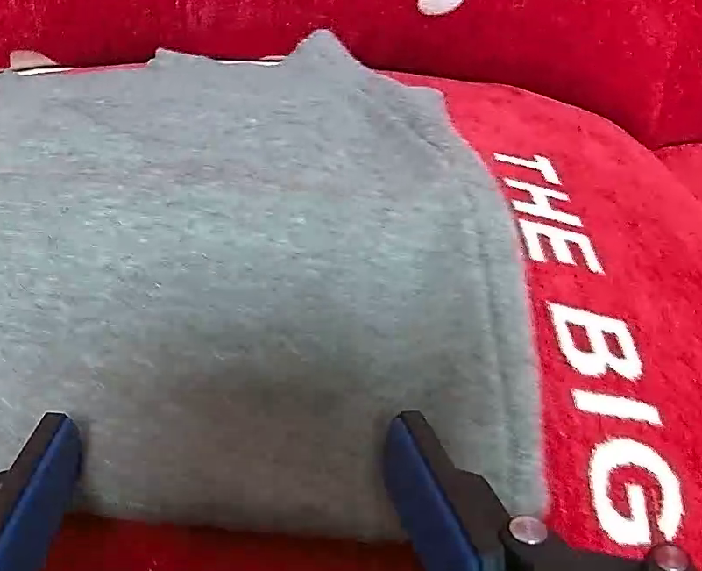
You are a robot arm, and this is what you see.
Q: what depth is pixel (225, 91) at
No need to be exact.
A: Roughly 0.25 metres from the viewpoint.
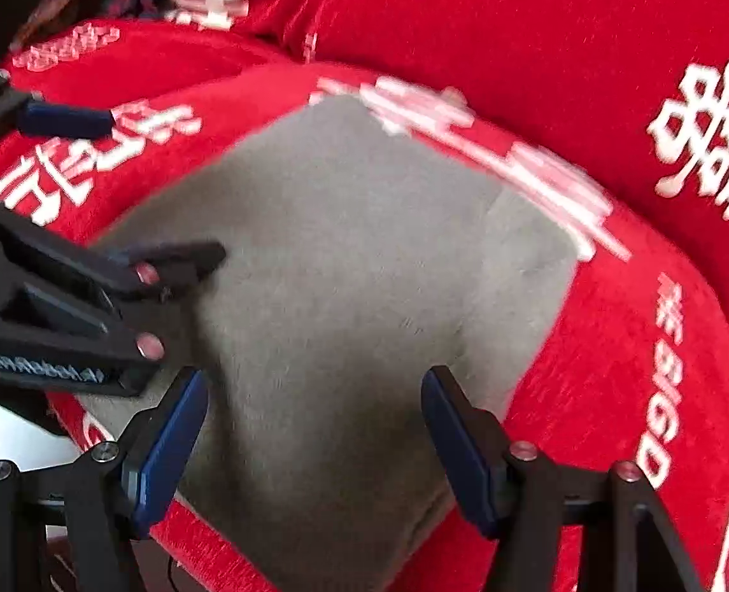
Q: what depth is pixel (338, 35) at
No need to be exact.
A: Roughly 0.48 metres from the viewpoint.
